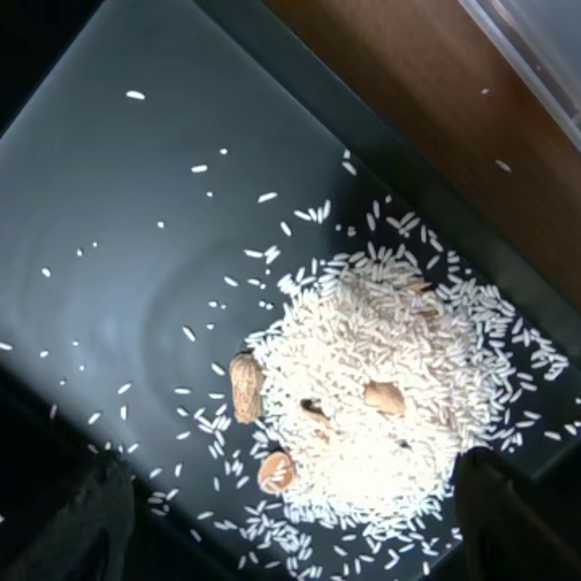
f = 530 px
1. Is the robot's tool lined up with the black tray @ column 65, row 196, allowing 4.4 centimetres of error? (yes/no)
no
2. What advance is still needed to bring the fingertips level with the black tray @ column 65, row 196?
12.4 centimetres
